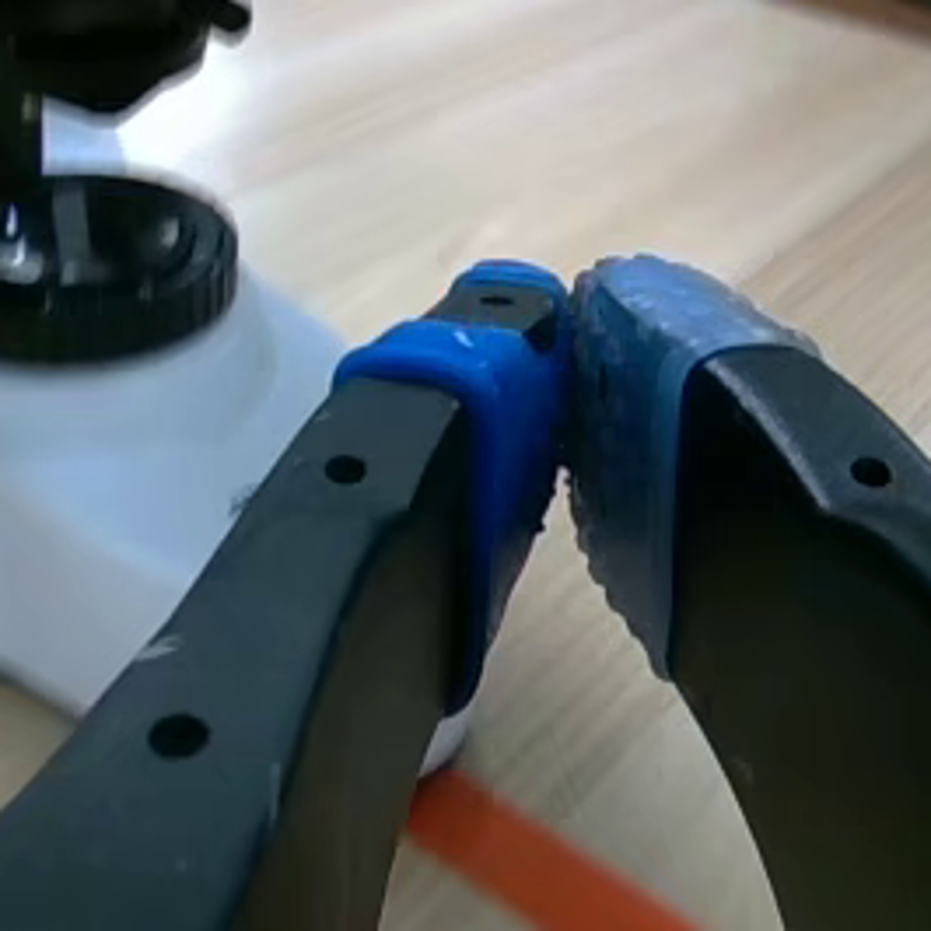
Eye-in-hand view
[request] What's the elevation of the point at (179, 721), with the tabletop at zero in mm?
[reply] 162
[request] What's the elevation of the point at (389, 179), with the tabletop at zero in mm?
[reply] 0
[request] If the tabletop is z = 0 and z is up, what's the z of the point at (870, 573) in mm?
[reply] 164
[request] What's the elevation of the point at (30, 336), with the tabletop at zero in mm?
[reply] 82
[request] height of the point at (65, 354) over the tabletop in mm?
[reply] 78
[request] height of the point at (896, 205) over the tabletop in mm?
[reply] 0
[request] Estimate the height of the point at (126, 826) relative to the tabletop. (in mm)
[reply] 163
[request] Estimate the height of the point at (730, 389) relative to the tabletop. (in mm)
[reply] 163
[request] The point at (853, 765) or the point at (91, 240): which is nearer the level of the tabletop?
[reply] point at (91, 240)
